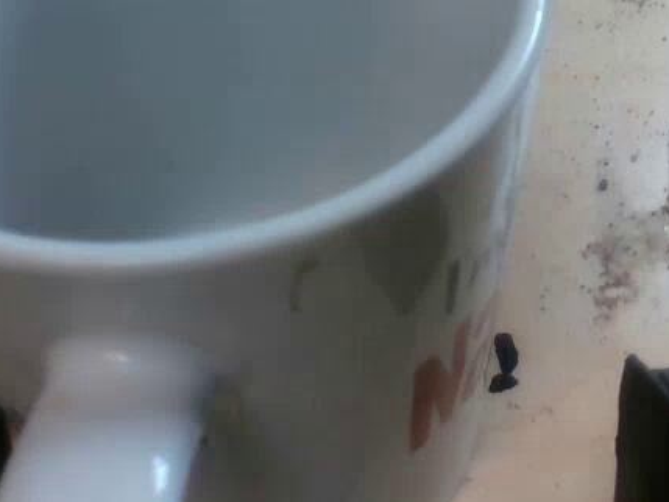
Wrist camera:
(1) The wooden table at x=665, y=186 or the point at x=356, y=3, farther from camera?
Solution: the wooden table at x=665, y=186
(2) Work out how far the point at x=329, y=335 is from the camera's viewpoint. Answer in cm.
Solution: 9.1 cm
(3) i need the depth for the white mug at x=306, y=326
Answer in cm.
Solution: 8.8 cm
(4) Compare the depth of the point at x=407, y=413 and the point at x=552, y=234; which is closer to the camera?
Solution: the point at x=407, y=413
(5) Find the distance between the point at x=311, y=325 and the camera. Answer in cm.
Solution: 8.8 cm
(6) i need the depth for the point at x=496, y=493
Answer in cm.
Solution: 16.1 cm
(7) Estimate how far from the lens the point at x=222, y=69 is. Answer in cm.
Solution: 15.2 cm
